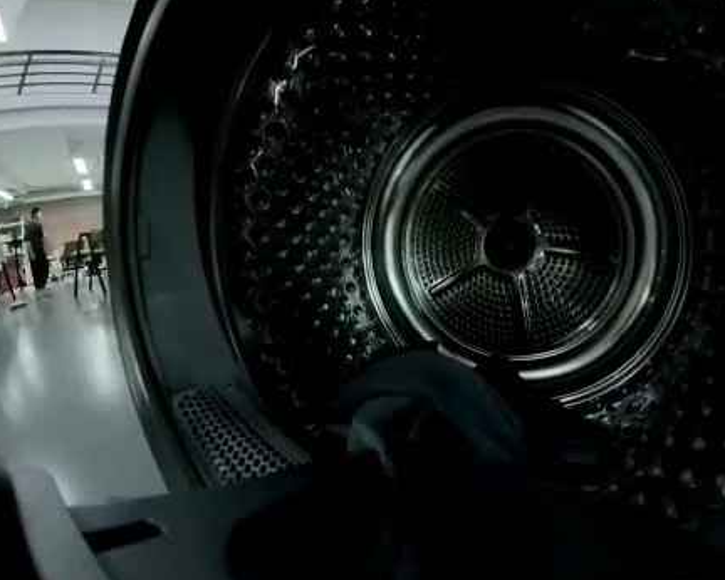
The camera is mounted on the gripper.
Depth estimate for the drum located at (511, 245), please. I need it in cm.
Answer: 39.8 cm
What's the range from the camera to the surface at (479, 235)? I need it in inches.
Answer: 17.1 in
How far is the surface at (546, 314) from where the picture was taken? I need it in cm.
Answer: 36.7 cm
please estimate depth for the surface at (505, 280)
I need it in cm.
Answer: 40.9 cm
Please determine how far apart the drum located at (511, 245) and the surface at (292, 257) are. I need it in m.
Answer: 0.370 m
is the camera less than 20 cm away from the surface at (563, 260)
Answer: no
